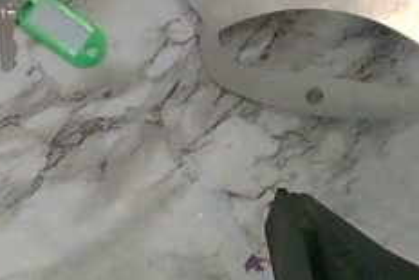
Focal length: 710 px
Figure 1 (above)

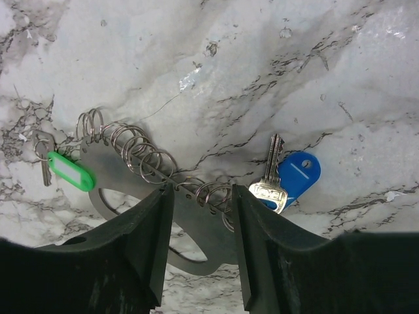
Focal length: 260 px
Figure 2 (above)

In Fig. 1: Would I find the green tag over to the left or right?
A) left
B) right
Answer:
A
